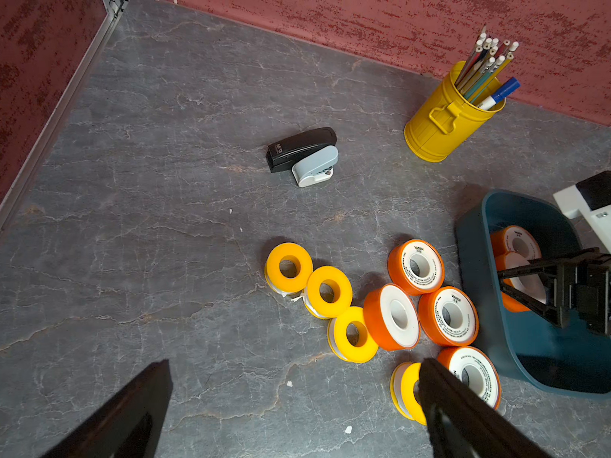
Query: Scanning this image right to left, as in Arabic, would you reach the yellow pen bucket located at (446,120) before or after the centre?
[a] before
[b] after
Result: a
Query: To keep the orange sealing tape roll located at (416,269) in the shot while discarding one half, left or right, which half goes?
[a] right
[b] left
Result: b
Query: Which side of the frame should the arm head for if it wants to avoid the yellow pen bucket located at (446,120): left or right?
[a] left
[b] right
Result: a
